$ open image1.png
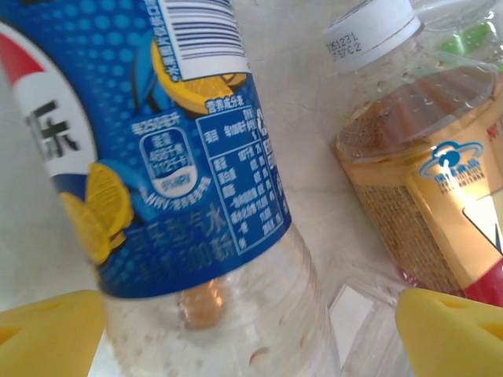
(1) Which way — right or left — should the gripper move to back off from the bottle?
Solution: right
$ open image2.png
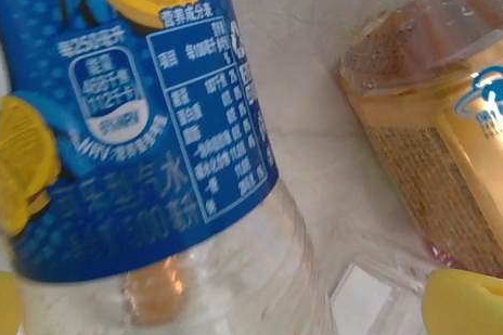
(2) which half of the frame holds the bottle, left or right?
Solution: left
